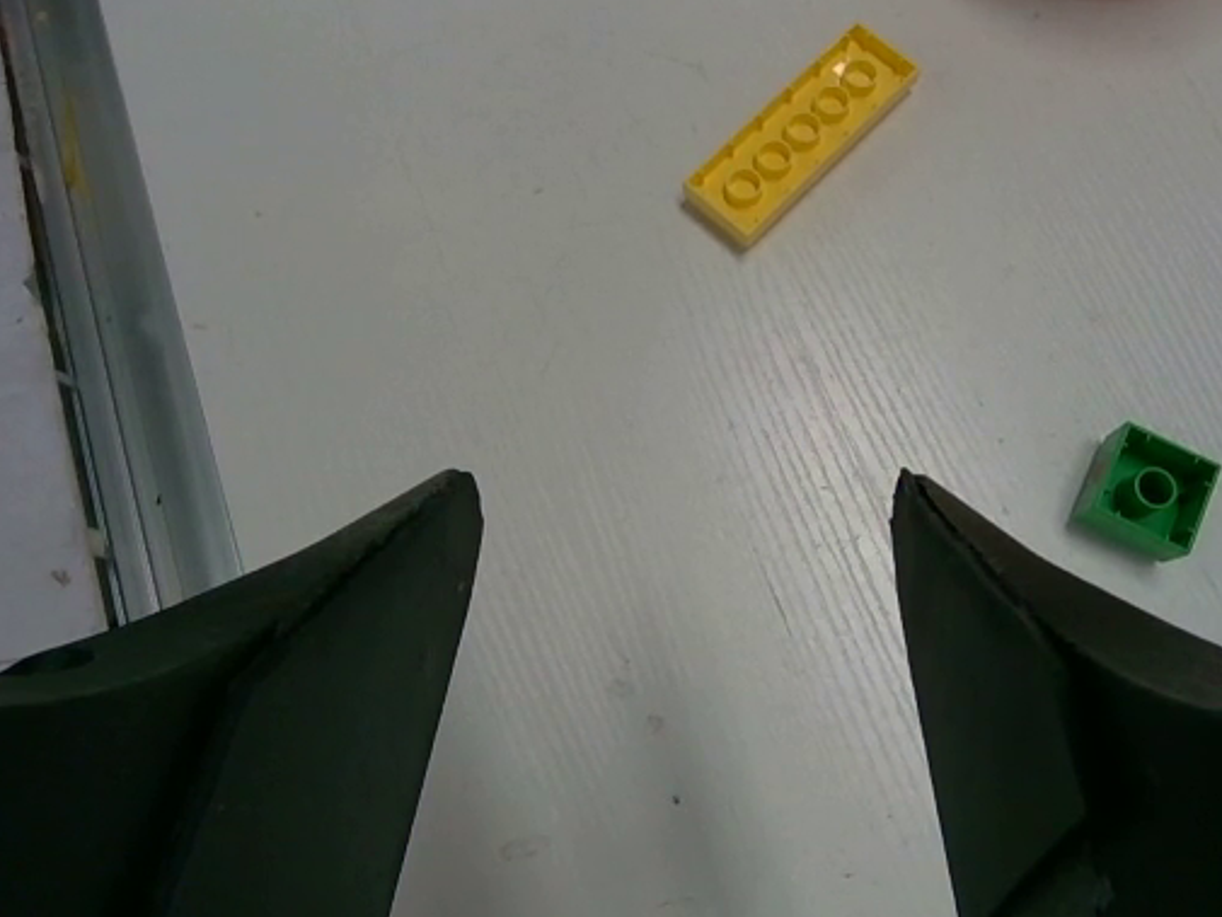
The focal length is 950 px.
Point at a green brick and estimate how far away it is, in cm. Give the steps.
Pixel: (1145, 492)
Edge pixels: (1092, 468), (1200, 516)
Size in pixels = √((1200 - 1092)² + (516 - 468)²) = 118 px
Physical size ≈ 3.5 cm
Distance = focal length × physical size / size in pixels = 950 × 3.5 / 118 = 28.2 cm
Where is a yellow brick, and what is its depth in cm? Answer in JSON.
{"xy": [807, 129], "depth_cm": 34.9}
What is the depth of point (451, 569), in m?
0.14
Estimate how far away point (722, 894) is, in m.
0.28
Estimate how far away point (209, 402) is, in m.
0.32
